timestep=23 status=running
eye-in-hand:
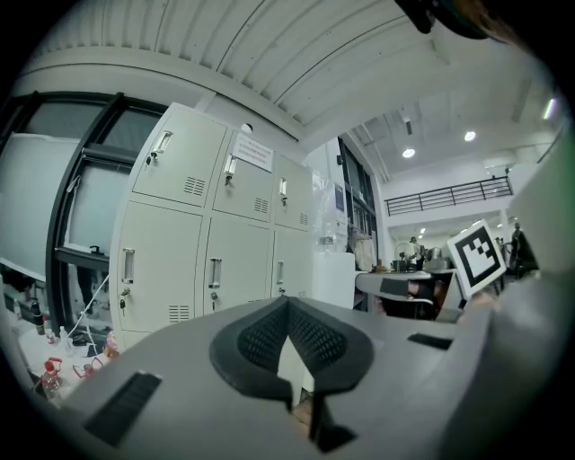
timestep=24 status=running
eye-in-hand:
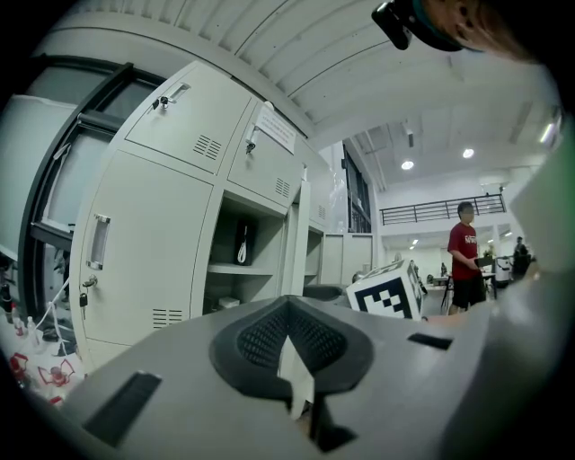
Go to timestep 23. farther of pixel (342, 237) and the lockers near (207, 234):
Pixel (342, 237)
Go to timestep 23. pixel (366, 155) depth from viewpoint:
4.289 m
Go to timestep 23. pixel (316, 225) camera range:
0.964 m
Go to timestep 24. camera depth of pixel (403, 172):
4.659 m
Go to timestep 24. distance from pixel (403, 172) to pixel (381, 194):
1.455 m
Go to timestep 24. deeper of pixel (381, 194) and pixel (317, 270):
Pixel (381, 194)
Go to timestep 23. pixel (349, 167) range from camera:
3.807 m
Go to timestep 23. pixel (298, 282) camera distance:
0.707 m
